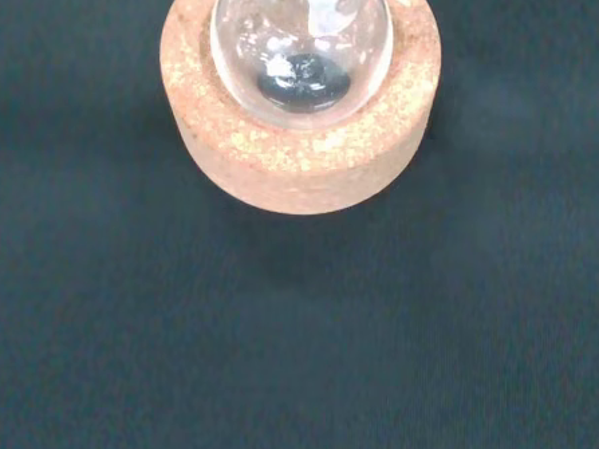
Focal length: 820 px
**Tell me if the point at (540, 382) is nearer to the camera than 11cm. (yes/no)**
no

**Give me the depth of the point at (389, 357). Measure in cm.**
22.5cm

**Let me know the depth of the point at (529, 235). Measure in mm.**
237mm

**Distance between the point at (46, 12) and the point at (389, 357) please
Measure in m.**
0.153m

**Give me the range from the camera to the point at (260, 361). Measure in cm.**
22.5cm

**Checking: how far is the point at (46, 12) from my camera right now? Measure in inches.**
10.4in

